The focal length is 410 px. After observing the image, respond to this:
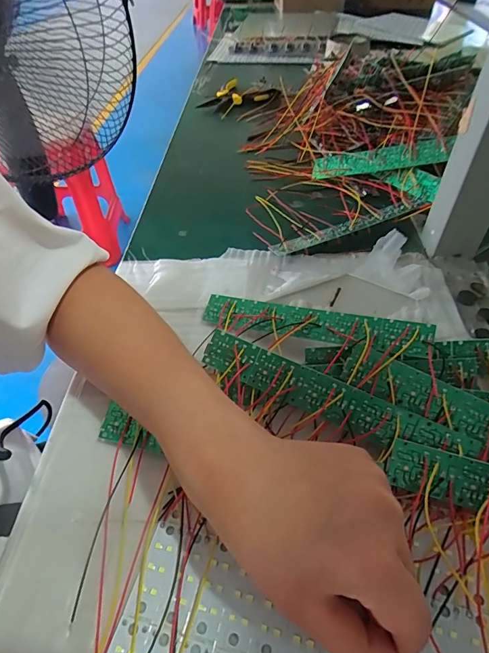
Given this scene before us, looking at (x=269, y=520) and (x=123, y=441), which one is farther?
(x=123, y=441)

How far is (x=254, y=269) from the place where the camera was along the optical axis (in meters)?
0.386

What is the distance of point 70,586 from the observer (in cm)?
21.4

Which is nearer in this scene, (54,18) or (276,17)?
(54,18)

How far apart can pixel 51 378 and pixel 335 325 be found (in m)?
0.641

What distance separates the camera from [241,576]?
0.699ft

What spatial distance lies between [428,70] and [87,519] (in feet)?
1.912

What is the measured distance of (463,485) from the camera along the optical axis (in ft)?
0.729

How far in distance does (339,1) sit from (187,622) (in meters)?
1.531

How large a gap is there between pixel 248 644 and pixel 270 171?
483mm

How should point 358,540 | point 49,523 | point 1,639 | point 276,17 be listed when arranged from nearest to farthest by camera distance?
1. point 358,540
2. point 1,639
3. point 49,523
4. point 276,17

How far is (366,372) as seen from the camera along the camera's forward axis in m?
0.262

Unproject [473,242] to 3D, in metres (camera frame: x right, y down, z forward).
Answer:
(0.212, -0.078, 0.374)

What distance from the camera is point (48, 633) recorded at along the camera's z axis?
201 mm

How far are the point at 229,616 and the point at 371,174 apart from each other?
0.457 metres

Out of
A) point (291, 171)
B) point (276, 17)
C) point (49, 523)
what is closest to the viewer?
point (49, 523)

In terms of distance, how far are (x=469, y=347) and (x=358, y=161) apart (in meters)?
0.281

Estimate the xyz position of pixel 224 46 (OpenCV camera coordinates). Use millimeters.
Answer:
(-47, -667, 961)

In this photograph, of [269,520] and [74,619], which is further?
[74,619]

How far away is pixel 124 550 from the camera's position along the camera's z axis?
225 mm

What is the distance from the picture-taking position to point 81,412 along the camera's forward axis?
0.941ft

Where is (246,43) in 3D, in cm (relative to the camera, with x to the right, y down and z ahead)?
(0.5, -68.0, 96.8)

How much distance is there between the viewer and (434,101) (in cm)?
49.5
